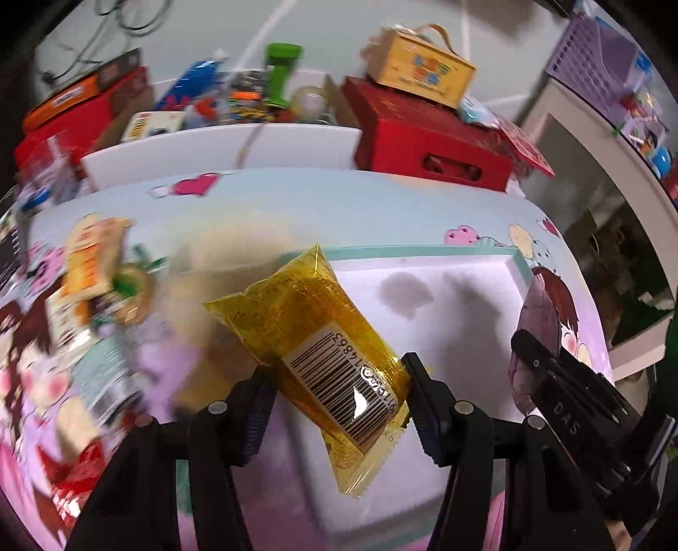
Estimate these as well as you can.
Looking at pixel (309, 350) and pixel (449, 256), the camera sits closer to pixel (309, 350).
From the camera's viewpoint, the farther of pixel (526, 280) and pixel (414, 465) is pixel (526, 280).
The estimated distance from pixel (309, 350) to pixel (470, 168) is 485mm.
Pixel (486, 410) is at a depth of 193mm.
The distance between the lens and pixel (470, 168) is 413mm.
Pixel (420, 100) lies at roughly 433mm from the camera.
